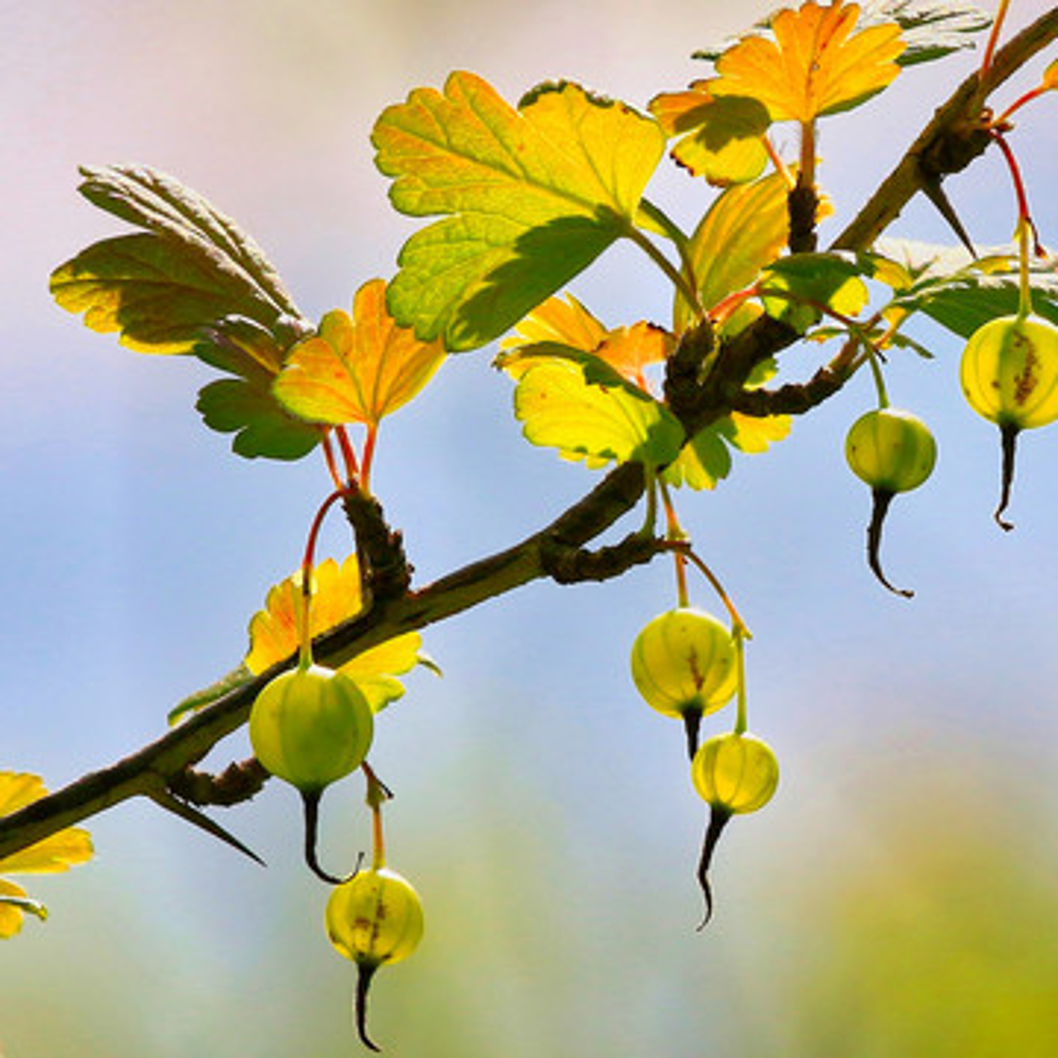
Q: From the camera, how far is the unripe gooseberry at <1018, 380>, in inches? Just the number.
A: 9.3
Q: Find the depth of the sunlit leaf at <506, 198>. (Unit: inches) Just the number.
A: 9.8
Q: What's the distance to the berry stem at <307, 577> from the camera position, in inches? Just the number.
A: 9.9
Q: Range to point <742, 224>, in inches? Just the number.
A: 10.5
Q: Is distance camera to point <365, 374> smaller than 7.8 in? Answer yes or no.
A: no
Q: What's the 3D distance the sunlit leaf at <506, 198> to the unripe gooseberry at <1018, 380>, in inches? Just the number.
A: 2.0
